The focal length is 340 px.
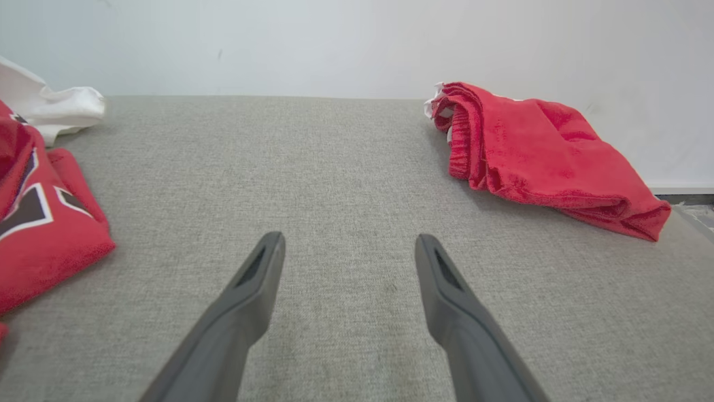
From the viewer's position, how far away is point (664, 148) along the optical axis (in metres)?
0.757

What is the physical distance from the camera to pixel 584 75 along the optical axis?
2.044ft

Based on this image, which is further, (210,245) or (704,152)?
(704,152)

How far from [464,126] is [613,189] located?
0.103 metres

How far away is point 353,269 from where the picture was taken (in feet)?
0.582

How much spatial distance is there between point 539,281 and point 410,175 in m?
0.110

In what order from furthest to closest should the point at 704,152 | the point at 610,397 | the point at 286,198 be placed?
the point at 704,152 > the point at 286,198 > the point at 610,397

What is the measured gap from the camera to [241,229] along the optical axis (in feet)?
0.622

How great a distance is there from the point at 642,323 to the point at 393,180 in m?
0.163

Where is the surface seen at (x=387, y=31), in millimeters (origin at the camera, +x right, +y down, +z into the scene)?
(49, -274, 536)

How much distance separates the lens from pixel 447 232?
20.8cm

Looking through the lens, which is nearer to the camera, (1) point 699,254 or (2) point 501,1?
(1) point 699,254

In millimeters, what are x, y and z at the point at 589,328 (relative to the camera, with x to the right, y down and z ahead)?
(116, 64, 168)

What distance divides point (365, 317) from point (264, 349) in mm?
46

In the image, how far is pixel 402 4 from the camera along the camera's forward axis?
513 millimetres

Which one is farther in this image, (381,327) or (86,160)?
(86,160)

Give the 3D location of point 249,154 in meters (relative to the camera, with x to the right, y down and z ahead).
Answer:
(-0.082, -0.036, 0.253)

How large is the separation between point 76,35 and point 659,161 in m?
1.192

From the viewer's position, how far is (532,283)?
185 millimetres

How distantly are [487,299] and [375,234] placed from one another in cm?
6.8

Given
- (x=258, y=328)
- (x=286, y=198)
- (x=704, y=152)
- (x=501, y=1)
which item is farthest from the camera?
(x=704, y=152)

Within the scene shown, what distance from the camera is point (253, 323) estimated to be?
0.079 metres

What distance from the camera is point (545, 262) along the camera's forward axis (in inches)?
7.81
